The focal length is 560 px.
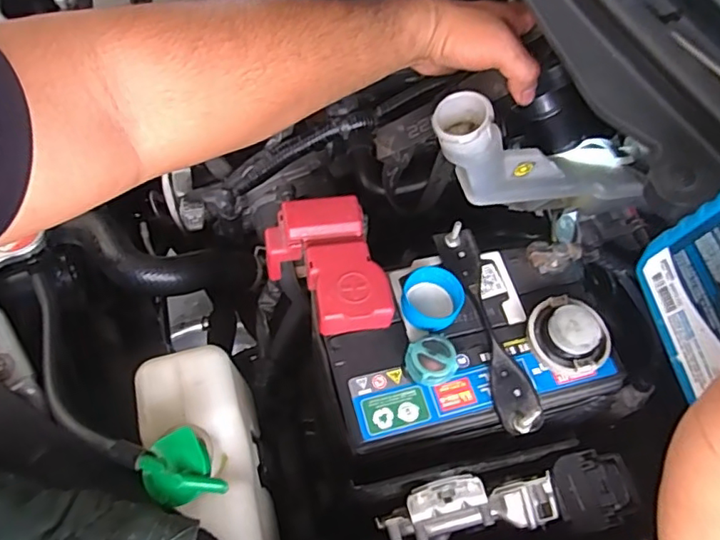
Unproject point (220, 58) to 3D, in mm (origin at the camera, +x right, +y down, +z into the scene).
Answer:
(-76, -114, 300)

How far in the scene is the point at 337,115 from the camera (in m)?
0.503

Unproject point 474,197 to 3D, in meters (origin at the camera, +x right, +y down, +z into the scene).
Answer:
(0.092, -0.058, 0.446)

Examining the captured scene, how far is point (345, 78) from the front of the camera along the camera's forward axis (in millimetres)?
375

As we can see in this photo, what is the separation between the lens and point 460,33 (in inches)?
15.98

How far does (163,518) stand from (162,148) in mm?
204

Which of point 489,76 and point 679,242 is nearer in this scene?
point 679,242

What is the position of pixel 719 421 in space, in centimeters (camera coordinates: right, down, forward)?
(8.7, 3.7, 13.4)

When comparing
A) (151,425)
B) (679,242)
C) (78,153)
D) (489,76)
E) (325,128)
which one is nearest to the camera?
(679,242)

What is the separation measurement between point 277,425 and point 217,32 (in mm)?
360

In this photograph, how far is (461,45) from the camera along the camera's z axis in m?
0.409

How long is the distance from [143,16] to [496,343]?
28.7cm

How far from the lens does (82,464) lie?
1.171 feet

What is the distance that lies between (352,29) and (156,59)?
0.451ft

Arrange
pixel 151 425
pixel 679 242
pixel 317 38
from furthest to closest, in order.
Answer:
pixel 151 425, pixel 317 38, pixel 679 242

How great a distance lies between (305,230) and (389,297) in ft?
0.248

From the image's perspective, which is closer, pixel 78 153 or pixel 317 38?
pixel 78 153

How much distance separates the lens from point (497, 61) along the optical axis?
0.408 m

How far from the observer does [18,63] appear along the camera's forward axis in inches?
9.66

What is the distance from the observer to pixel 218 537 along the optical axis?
1.115 ft

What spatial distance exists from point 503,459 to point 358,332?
12.4cm

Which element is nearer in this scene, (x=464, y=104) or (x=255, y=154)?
(x=464, y=104)

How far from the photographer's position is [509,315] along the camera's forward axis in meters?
0.393
